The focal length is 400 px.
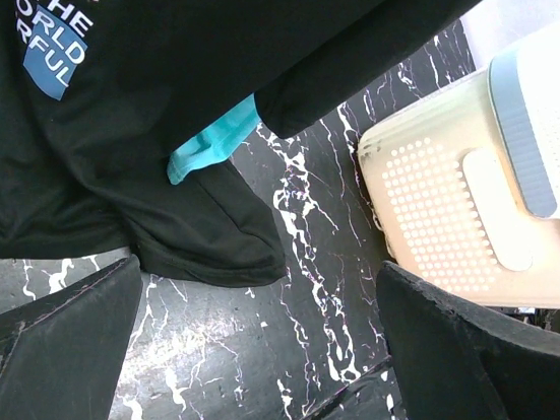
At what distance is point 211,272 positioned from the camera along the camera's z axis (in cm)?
32.9

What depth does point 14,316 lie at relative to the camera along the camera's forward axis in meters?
0.087

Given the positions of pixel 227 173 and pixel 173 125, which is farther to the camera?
pixel 227 173

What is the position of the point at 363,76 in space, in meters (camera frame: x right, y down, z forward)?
(0.039, -0.063, 0.190)

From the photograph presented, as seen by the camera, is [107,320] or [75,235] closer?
[107,320]

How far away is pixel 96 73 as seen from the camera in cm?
22.5

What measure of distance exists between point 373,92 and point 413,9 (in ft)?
1.288

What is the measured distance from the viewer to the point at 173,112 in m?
0.254

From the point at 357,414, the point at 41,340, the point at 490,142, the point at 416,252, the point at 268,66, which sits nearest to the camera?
the point at 41,340

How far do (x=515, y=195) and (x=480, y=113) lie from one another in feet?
0.253

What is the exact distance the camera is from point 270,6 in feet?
0.580

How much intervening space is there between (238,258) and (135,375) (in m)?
0.120

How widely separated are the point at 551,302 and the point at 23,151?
45.2cm

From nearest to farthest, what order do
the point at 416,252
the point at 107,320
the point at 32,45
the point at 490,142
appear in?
the point at 107,320
the point at 32,45
the point at 490,142
the point at 416,252

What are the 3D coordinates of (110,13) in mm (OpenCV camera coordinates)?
(-87, -100, 199)

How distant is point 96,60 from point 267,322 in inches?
10.16

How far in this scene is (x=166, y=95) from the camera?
0.806 ft

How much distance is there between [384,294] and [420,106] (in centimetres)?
33.6

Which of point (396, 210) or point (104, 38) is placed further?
point (396, 210)

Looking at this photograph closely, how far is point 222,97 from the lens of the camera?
22.8 cm

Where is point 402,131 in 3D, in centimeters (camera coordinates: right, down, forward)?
(12.9, -8.3, 42.7)

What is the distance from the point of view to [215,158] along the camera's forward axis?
329 mm

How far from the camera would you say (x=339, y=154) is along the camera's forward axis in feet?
1.551
